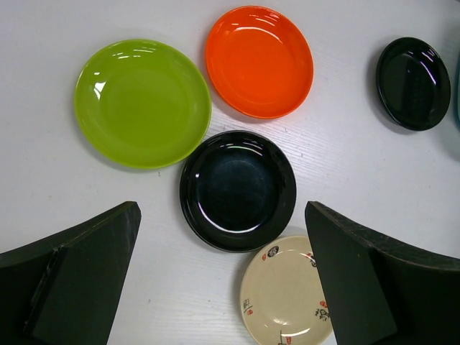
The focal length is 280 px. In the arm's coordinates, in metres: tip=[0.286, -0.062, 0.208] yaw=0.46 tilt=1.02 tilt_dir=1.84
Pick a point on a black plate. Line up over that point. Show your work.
Black plate: at (238, 181)
Spot straight below the gripper: (181, 206)
Gap right in the image ≈ 0.072 m
Gap up in the image ≈ 0.030 m
Image right, in the arm's axes = (cos(yaw), sin(yaw)) = (cos(0.46), sin(0.46)) = (0.896, 0.444)
Image up, in the arm's axes = (-sin(yaw), cos(yaw)) = (-0.444, 0.896)
Move = gap right · image right + gap up · image up = 0.072 · (0.896, 0.444) + 0.030 · (-0.444, 0.896) = (0.051, 0.059) m
Goal = tip + move = (0.286, -0.062) + (0.051, 0.059) = (0.337, -0.003) m
Distance to move = √(0.051² + 0.059²) = 0.078 m
Lined up already (within 0.02 m)? 0.078 ≥ 0.02, so no
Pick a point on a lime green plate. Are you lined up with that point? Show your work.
Lime green plate: at (142, 100)
Spot straight below the gripper: (181, 206)
Gap right in the image ≈ -0.046 m
Gap up in the image ≈ 0.123 m
Image right, in the arm's axes = (cos(yaw), sin(yaw)) = (cos(0.46), sin(0.46)) = (0.896, 0.444)
Image up, in the arm's axes = (-sin(yaw), cos(yaw)) = (-0.444, 0.896)
Move = gap right · image right + gap up · image up = -0.046 · (0.896, 0.444) + 0.123 · (-0.444, 0.896) = (-0.096, 0.090) m
Goal = tip + move = (0.286, -0.062) + (-0.096, 0.090) = (0.190, 0.028) m
Distance to move = √((-0.096)² + 0.090²) = 0.132 m
Lined up (within 0.02 m)? 0.132 ≥ 0.02, so no
